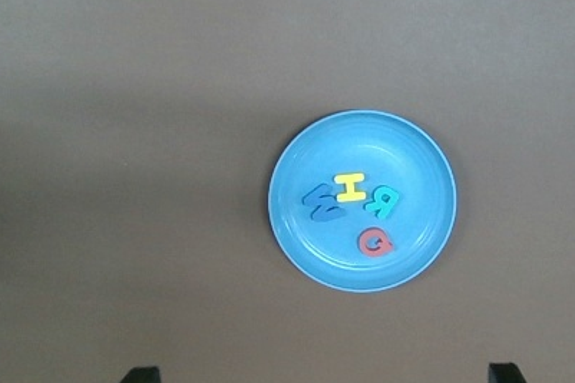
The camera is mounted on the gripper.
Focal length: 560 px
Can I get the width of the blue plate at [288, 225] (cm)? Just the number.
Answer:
19.8
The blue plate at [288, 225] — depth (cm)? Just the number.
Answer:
59.6
